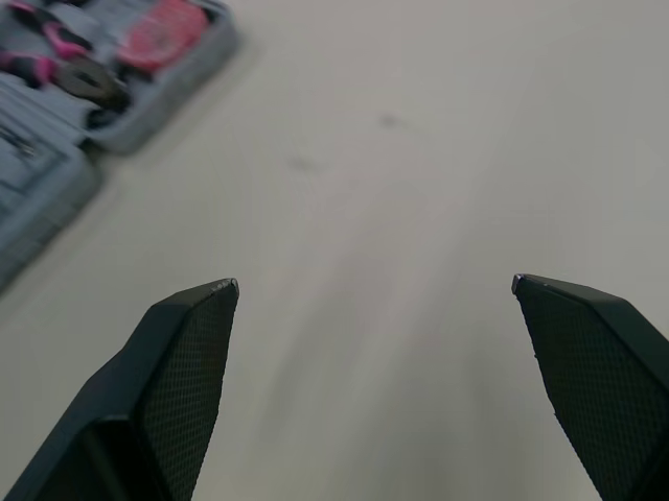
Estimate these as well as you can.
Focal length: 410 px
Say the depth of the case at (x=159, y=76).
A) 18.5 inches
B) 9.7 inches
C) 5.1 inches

B

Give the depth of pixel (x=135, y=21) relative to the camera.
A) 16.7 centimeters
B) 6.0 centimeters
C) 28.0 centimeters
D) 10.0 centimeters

C

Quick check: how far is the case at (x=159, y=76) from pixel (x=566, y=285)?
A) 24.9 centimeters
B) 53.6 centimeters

A

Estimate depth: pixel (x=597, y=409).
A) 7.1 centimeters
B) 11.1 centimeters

A

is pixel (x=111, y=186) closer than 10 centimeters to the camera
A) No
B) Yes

A

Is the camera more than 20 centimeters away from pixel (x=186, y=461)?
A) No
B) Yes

A

